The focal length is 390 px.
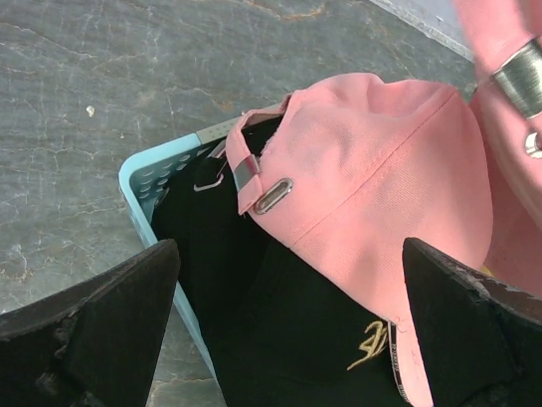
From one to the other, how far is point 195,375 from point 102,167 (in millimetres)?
192

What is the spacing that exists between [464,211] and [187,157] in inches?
7.76

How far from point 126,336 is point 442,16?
0.613 metres

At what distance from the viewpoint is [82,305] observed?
87 mm

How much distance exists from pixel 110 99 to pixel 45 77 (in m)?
0.054

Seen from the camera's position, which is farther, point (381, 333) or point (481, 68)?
point (381, 333)

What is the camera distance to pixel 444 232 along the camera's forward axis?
183mm

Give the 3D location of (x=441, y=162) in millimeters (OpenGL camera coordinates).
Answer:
(84, 20, -187)

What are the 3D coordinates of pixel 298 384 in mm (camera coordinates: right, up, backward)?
(17, -109, -235)

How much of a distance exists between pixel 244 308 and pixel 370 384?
0.103 meters

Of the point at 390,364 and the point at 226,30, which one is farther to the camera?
the point at 226,30

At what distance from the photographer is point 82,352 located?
83mm

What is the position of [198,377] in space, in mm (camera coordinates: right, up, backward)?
(-59, -143, -324)

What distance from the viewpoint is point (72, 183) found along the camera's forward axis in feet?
1.081

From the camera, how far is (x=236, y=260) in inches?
8.87

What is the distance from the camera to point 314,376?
23.1 cm

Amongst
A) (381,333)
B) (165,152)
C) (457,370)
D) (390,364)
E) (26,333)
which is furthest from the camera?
(165,152)

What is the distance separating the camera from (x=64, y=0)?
37.2cm

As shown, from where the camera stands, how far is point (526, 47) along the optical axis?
11.2cm

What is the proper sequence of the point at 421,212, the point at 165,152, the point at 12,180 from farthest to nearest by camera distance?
1. the point at 12,180
2. the point at 165,152
3. the point at 421,212

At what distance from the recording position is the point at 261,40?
1.467 ft

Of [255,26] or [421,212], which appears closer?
[421,212]

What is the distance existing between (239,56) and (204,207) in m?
0.252
